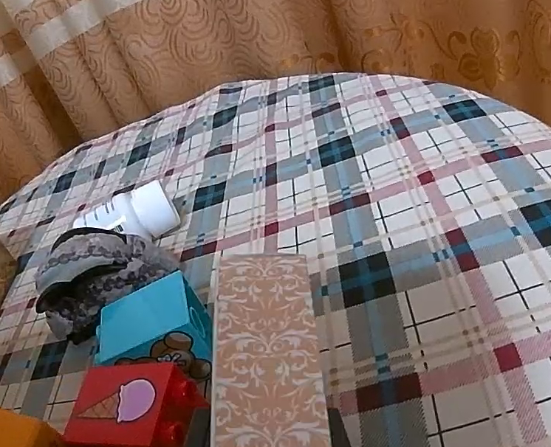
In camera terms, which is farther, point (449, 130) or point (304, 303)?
point (449, 130)

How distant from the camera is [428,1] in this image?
47.5cm

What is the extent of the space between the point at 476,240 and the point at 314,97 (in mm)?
196

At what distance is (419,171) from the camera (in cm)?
22.0

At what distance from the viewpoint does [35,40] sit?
0.44m

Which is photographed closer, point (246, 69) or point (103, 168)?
point (103, 168)

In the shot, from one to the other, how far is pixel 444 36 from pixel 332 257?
0.43m

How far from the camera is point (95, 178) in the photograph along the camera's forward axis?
38.0 cm

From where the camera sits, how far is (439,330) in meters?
0.14

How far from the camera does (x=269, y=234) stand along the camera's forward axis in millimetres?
227

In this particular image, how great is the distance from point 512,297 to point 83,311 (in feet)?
0.60

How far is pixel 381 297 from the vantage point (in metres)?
0.17

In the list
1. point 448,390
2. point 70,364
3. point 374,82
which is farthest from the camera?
point 374,82

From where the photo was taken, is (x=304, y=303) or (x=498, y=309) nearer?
(x=304, y=303)

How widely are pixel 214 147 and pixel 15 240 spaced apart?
19.3 cm

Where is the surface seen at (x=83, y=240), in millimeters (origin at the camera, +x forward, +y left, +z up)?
(193, 86, -5)

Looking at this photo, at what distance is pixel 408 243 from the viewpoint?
0.607 ft

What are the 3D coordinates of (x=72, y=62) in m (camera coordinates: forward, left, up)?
(0.459, 0.224, 0.192)

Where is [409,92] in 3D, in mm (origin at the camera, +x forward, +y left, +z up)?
(288, -89, 90)

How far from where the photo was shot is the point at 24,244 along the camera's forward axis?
338 millimetres

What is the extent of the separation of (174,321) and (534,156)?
181 millimetres

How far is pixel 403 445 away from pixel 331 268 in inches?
3.46

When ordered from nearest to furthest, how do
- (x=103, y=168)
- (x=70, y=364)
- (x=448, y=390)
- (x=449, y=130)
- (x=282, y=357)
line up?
1. (x=282, y=357)
2. (x=448, y=390)
3. (x=70, y=364)
4. (x=449, y=130)
5. (x=103, y=168)
